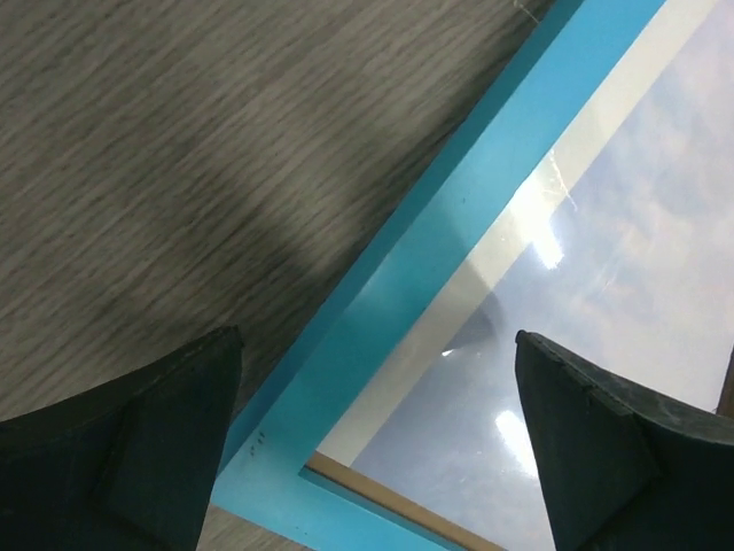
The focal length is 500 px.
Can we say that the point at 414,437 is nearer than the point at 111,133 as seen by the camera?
No

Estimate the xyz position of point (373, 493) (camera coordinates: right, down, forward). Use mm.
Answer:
(2, 75, 171)

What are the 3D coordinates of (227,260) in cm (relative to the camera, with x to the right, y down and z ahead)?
(-4.0, -0.4, 14.5)

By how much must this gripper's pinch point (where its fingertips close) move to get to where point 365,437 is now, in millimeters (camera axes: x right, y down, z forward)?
(-4, 37, 21)

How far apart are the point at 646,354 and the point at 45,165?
21.0 centimetres

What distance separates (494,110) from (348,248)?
58mm

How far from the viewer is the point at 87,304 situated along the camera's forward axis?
140 mm

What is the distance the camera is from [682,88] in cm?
16.3

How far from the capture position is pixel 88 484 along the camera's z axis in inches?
2.90

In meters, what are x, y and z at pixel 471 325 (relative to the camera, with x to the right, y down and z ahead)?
(0.036, 0.017, 0.169)

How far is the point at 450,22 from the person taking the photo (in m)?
0.141

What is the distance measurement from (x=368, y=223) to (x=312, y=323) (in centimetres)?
3.5

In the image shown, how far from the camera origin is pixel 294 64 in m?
0.135

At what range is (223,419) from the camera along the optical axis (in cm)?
13.4

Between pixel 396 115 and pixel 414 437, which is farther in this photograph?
pixel 414 437

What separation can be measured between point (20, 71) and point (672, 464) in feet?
0.516

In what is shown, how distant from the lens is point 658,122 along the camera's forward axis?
16.5 centimetres

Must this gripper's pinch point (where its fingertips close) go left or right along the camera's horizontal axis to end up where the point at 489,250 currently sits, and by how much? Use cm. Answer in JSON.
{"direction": "right", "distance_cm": 3.7}

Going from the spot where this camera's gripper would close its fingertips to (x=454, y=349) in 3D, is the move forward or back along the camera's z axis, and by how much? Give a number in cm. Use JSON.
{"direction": "forward", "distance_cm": 2.1}

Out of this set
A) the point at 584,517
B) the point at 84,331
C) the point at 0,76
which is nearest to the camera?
the point at 584,517

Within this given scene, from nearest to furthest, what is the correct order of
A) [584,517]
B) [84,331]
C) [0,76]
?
[584,517] < [0,76] < [84,331]

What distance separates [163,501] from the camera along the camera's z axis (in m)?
0.098

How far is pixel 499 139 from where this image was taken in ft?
0.451

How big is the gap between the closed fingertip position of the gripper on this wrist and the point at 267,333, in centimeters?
3.4

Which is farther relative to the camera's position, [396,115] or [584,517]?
[396,115]

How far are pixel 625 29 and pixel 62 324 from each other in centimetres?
17.9

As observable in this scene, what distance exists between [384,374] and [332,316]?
0.035 metres
